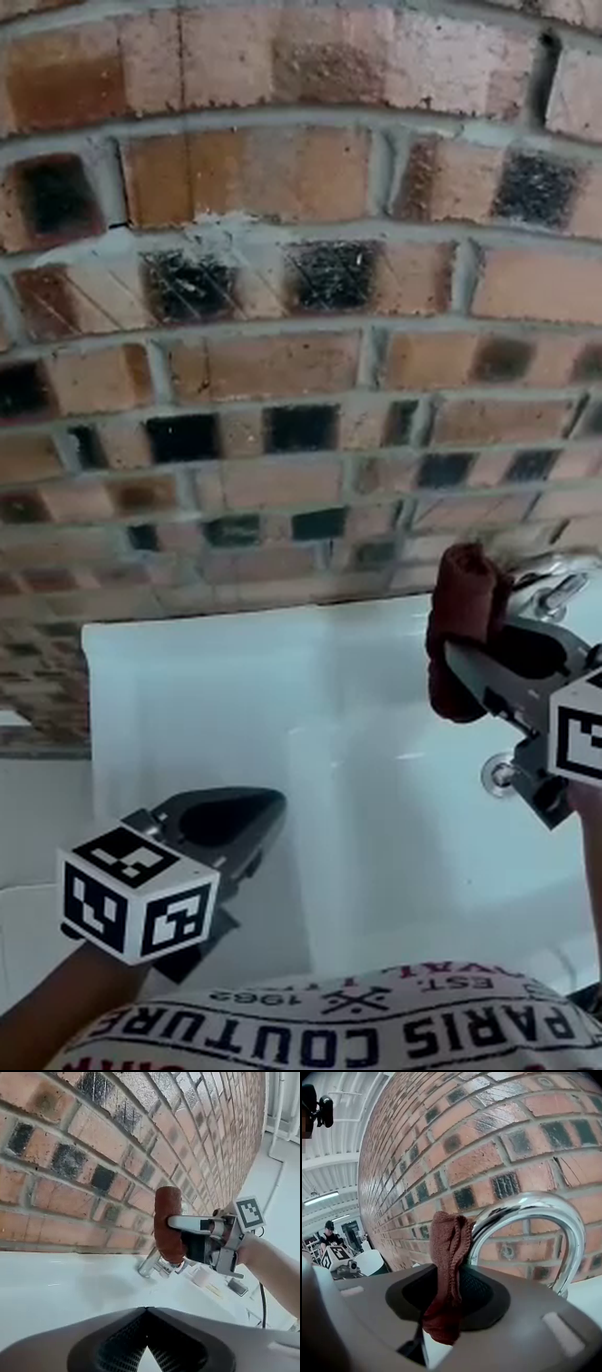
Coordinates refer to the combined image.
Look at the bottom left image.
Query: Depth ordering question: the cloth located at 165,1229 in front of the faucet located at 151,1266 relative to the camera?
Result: yep
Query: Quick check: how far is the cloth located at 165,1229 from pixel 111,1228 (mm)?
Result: about 139 mm
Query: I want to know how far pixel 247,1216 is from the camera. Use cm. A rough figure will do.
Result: about 23 cm
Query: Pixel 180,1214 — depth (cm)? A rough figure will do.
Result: about 28 cm
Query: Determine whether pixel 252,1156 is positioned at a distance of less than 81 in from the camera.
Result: yep
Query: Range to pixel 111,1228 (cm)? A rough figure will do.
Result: about 32 cm
